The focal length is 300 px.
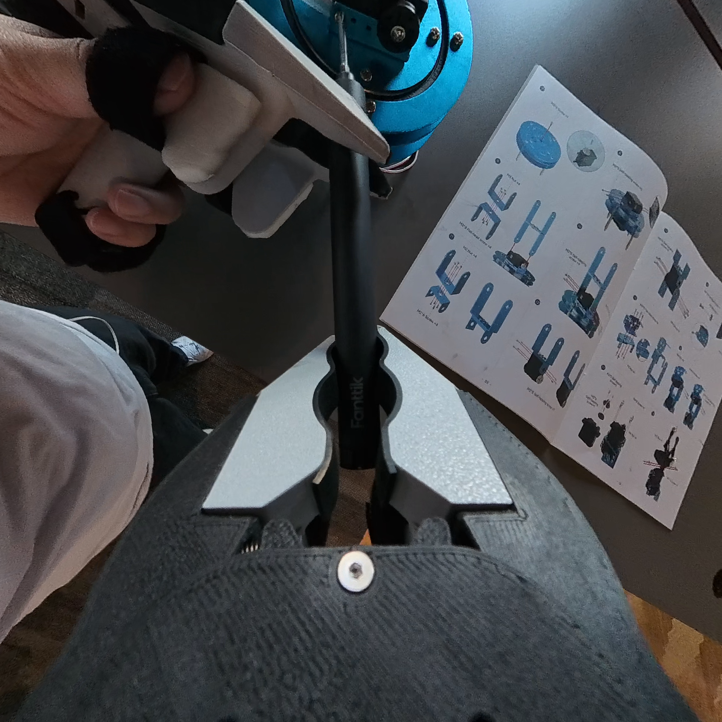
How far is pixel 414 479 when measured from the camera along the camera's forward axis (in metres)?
0.07

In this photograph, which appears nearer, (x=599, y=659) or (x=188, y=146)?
(x=599, y=659)

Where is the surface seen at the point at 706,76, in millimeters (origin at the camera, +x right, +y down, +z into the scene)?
(399, -328, 350)

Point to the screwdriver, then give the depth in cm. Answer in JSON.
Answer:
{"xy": [351, 273], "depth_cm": 11.5}

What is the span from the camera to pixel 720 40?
1.170ft

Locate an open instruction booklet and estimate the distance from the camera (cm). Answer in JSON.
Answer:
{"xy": [547, 293], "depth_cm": 27.0}

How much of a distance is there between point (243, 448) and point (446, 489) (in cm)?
5.0

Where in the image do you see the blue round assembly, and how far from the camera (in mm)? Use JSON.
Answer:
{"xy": [422, 78], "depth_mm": 160}

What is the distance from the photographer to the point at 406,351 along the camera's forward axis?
11.6 cm

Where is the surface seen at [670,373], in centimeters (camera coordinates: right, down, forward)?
(34.5, 1.4, 33.8)

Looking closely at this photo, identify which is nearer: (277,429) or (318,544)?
(277,429)

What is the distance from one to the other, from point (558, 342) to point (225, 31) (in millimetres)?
294

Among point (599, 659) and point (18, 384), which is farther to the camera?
point (18, 384)

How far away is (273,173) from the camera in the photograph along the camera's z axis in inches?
5.91

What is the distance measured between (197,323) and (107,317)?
48.6 centimetres

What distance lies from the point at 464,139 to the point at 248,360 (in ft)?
0.83

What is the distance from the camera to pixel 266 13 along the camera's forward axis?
139 mm

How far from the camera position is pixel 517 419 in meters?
0.28

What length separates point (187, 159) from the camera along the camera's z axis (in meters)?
0.11

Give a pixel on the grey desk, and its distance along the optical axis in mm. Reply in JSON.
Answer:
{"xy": [254, 293], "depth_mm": 209}

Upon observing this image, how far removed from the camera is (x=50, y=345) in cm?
23.1
